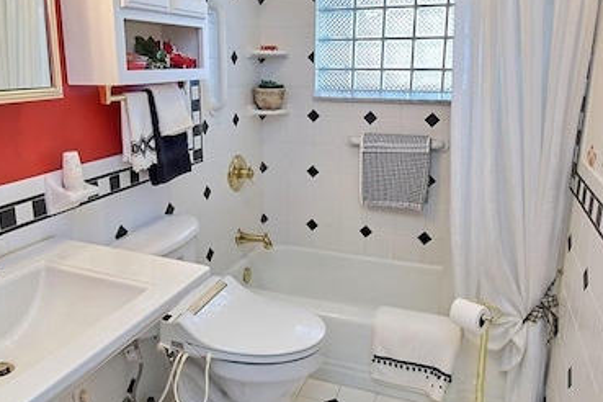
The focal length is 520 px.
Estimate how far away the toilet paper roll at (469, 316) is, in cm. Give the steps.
Opposite edges: (449, 308), (487, 322)
Actual span: about 15.2 cm
Apparent span = sqrt((487 - 449)^2 + (322 - 308)^2) = 40 px
Depth = focal length * actual span / apparent span = 520 * 15.2 / 40 = 197.6 cm
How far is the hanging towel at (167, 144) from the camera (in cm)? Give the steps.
Opposite edges: (151, 89), (153, 185)
Actual span: about 35.2 cm
Apparent span = sqrt((153 - 151)^2 + (185 - 89)^2) = 96 px
Depth = focal length * actual span / apparent span = 520 * 35.2 / 96 = 190.7 cm
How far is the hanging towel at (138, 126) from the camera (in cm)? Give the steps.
Opposite edges: (134, 91), (140, 171)
Actual span: about 27.7 cm
Apparent span = sqrt((140 - 134)^2 + (171 - 91)^2) = 80 px
Depth = focal length * actual span / apparent span = 520 * 27.7 / 80 = 180.1 cm
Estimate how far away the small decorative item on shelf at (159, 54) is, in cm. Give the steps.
Opposite edges: (128, 56), (197, 59)
Actual span: about 23.8 cm
Apparent span = sqrt((197 - 128)^2 + (59 - 56)^2) = 69 px
Depth = focal length * actual span / apparent span = 520 * 23.8 / 69 = 179.4 cm
